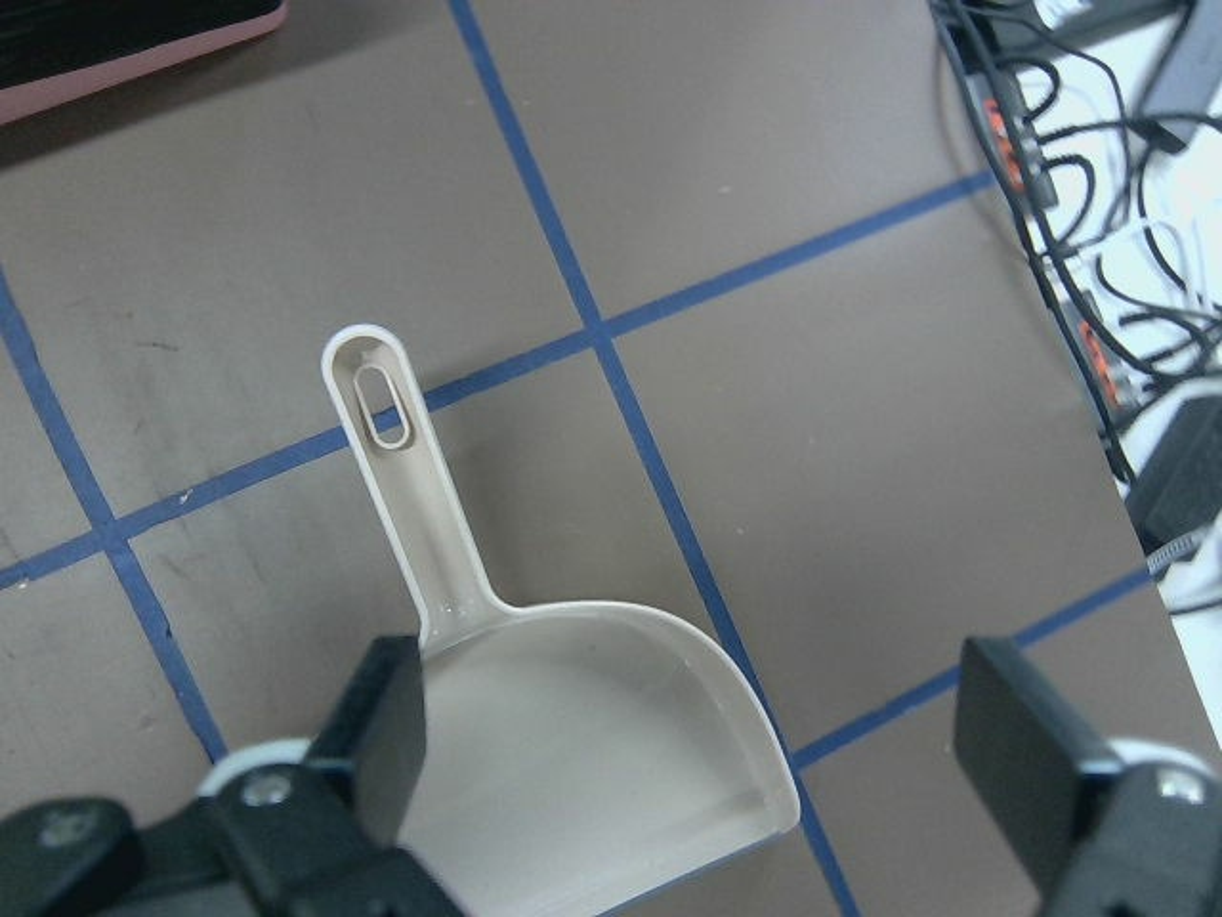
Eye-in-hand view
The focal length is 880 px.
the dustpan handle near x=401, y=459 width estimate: 0.038 m.
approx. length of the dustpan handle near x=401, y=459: 0.157 m.
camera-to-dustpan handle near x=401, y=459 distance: 0.425 m.
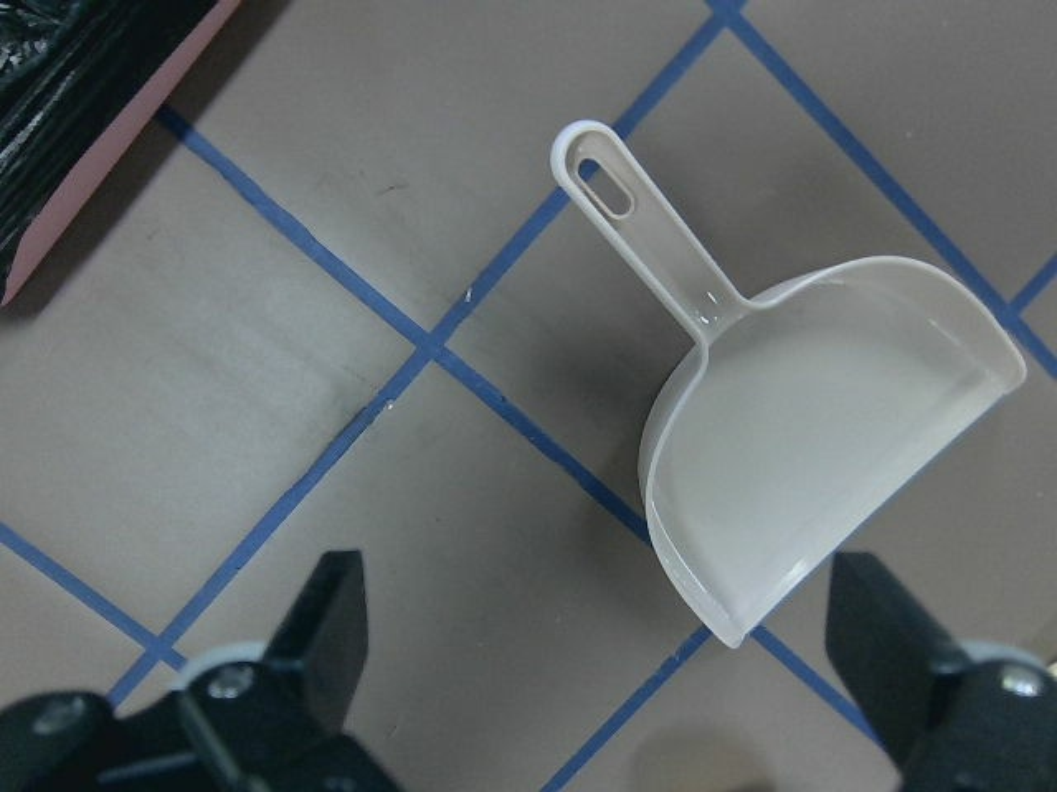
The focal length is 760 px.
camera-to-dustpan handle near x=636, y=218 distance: 0.423 m.
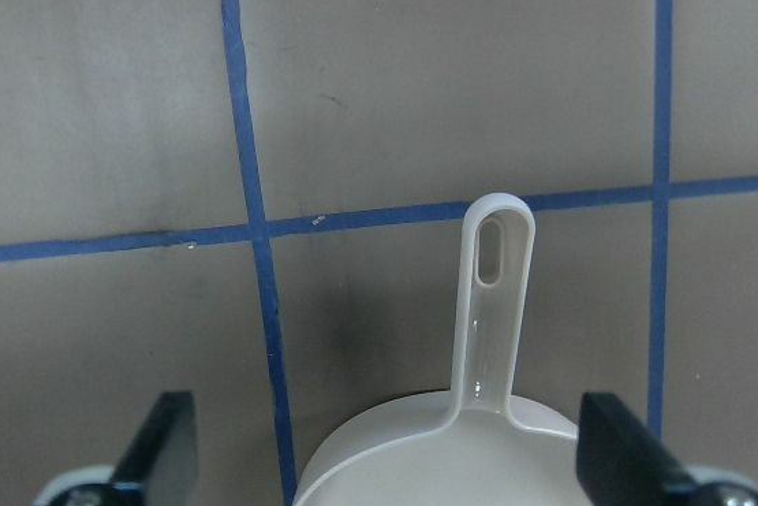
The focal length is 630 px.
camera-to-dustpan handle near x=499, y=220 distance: 0.369 m.
